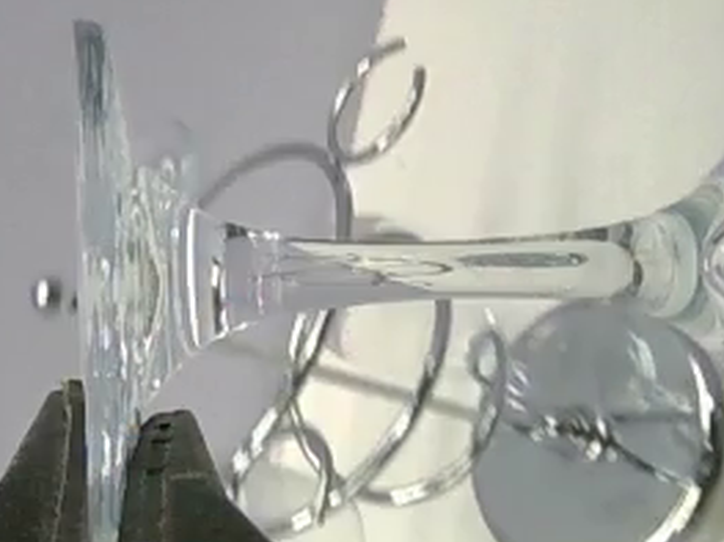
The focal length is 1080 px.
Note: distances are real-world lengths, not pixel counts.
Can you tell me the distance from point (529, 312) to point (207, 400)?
0.768 ft

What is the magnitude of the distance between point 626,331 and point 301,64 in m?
0.334

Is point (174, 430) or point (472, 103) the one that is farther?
point (472, 103)

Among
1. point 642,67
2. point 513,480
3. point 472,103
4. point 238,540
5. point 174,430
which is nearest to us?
point 238,540

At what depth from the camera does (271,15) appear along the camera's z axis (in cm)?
75.1

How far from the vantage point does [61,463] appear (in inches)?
4.37

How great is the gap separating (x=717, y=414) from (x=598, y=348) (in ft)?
0.226

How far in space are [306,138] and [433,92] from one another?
0.097 m

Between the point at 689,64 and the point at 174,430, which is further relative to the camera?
the point at 689,64

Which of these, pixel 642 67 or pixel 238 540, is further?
pixel 642 67

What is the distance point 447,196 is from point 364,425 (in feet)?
0.498

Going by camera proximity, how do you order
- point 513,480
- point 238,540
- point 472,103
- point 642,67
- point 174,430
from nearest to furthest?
point 238,540
point 174,430
point 513,480
point 642,67
point 472,103

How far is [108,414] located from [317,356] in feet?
2.017

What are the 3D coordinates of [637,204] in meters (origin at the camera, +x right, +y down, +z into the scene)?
(0.138, -0.033, 0.579)

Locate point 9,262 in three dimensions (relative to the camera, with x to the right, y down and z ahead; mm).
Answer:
(-213, -5, 630)

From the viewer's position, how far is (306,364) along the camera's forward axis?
29.41 inches

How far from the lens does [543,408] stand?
0.556 m

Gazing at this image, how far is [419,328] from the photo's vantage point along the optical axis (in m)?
0.674

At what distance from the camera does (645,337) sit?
0.531 m

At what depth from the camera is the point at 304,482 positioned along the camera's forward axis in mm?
711

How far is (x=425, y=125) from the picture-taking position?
73.0 cm

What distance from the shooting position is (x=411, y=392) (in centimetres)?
66.1

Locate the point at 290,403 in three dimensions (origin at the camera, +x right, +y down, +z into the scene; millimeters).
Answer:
(-50, 91, 745)
